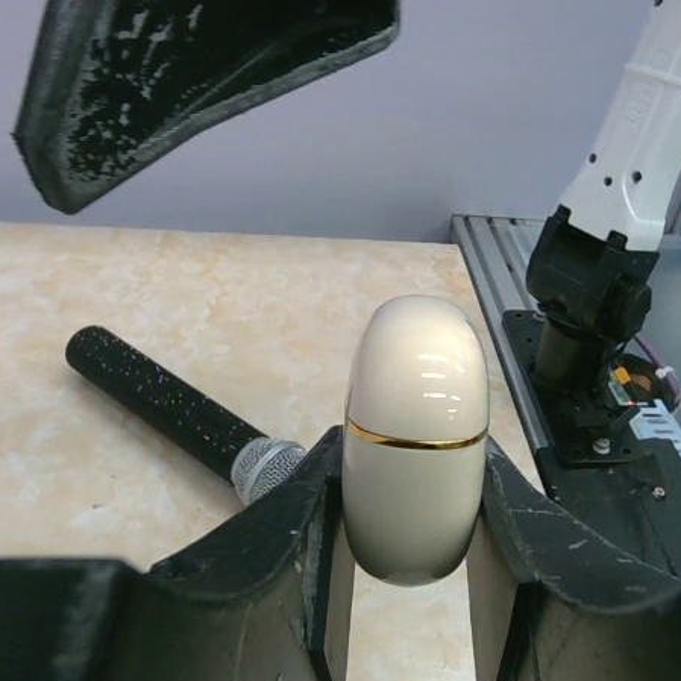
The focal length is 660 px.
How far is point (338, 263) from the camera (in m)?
0.691
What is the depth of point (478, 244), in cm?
75.7
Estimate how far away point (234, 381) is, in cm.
52.7
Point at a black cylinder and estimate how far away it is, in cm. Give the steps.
Position in the image: (185, 416)
Endpoints: (144, 419), (175, 376)
Span in pixels = √((175 − 144)² + (419 − 376)²) = 53 px
True span ≈ 3.6 cm
Depth = focal length × true span / span in pixels = 660 × 3.6 / 53 = 44.8 cm
